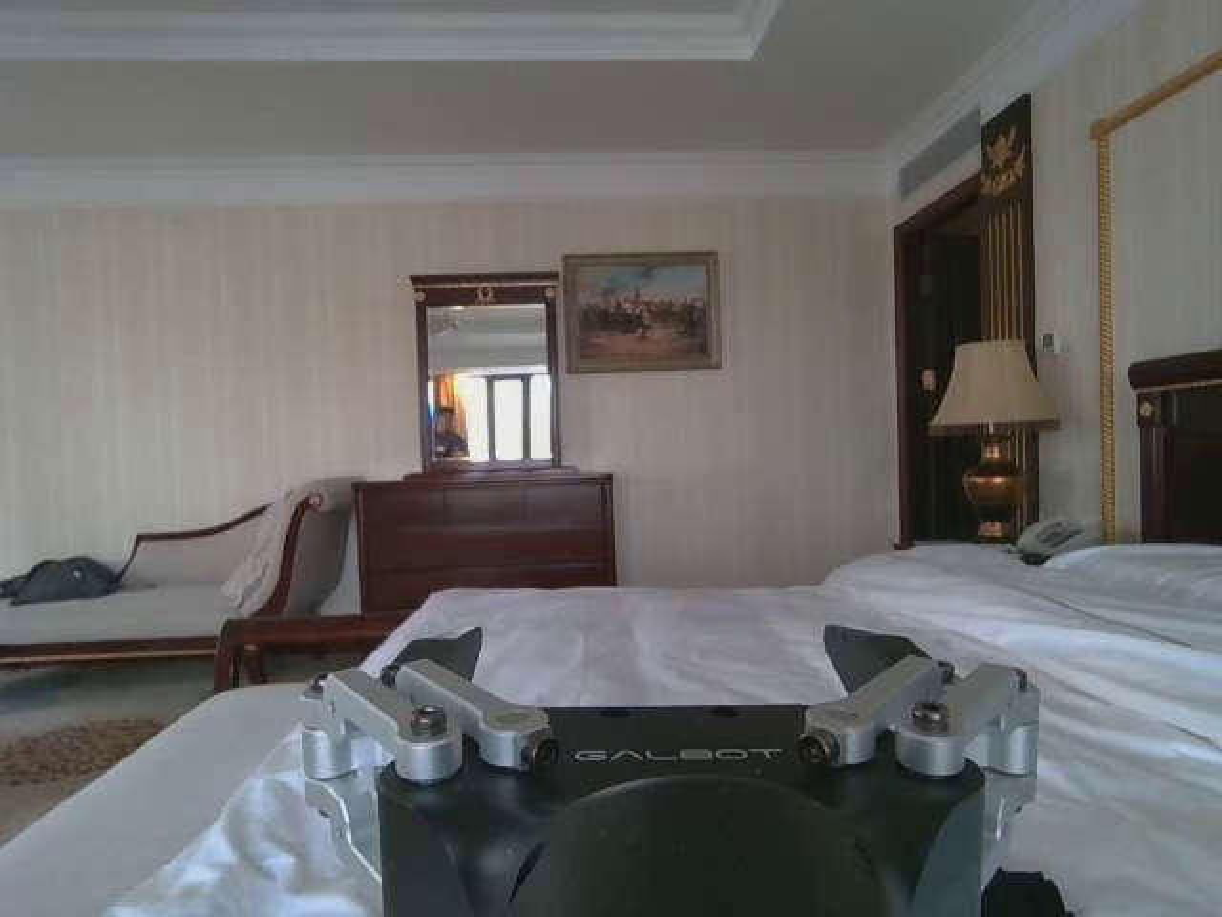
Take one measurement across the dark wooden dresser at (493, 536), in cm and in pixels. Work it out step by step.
True size ≈ 113.5 cm
Endpoints: (359, 546), (612, 529)
Size in the image = √((612 − 359)² + (546 − 529)²) = 254 px
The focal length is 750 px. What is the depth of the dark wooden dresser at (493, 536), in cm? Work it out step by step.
Distance from the camera = focal length × true size ÷ size in the image = 750 × 113.5 ÷ 254 = 335.1 cm
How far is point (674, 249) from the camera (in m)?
3.884
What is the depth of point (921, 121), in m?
3.497
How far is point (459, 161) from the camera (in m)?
3.773
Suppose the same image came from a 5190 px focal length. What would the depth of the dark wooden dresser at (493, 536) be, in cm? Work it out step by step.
Distance from the camera = focal length × true size ÷ size in the image = 5190 × 113.5 ÷ 254 = 2319.2 cm
